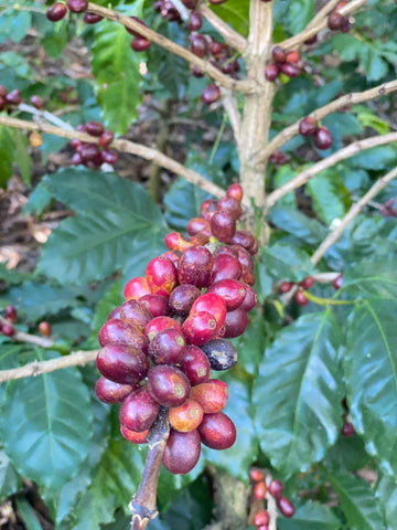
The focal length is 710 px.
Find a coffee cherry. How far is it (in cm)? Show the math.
Position in the image: (122, 363)
Edge pixels: (97, 357), (148, 370)
Apparent span = sqrt((148 - 97)^2 + (370 - 357)^2) = 53 px
Actual span: about 1.6 cm
Distance = focal length * actual span / apparent span = 710 * 1.6 / 53 = 21.4 cm
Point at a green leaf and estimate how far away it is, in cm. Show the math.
Position in the image: (299, 393)
Edge pixels: (288, 475), (312, 314)
Apparent span = sqrt((312 - 288)^2 + (475 - 314)^2) = 163 px
Actual span: about 8.9 cm
Distance = focal length * actual span / apparent span = 710 * 8.9 / 163 = 38.8 cm
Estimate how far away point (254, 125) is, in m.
0.43
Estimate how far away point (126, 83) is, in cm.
48.3
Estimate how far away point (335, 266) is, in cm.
51.8
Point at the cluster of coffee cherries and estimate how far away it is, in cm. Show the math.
Position in the image: (182, 335)
Edge pixels: (164, 465), (233, 184)
Apparent span = sqrt((233 - 164)^2 + (465 - 184)^2) = 289 px
Actual span: about 9.4 cm
Distance = focal length * actual span / apparent span = 710 * 9.4 / 289 = 23.1 cm
